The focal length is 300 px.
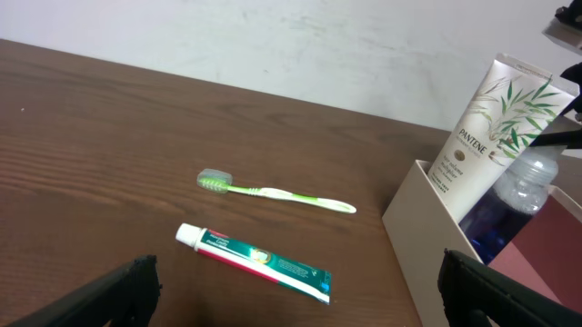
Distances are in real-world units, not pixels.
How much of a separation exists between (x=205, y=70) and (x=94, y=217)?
0.367 m

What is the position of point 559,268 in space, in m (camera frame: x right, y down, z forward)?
(0.297, 0.116, 0.327)

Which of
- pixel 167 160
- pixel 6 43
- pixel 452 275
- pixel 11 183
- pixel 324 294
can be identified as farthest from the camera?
pixel 6 43

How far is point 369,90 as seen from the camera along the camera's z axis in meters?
0.599

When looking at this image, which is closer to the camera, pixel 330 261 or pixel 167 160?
pixel 330 261

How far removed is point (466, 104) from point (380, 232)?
44.0 cm

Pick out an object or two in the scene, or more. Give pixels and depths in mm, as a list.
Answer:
- container wall (426, 232): 272 mm
- toothbrush (273, 191): 349 mm
- tube (486, 127): 241 mm
- bottle (511, 195): 256 mm

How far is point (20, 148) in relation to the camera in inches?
12.52

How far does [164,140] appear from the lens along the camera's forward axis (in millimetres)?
390

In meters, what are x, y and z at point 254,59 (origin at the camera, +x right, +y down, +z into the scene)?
(-0.074, -0.196, 0.550)

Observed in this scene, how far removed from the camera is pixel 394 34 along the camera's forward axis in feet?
1.752

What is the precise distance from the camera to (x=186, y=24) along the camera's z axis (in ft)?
1.663

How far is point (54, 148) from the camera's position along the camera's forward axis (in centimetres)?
33.0

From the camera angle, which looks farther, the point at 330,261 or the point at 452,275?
the point at 330,261

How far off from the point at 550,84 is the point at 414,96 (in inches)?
16.59

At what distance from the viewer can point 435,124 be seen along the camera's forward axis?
656 mm

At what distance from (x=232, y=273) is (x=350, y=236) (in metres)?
0.138

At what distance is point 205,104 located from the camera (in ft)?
1.623
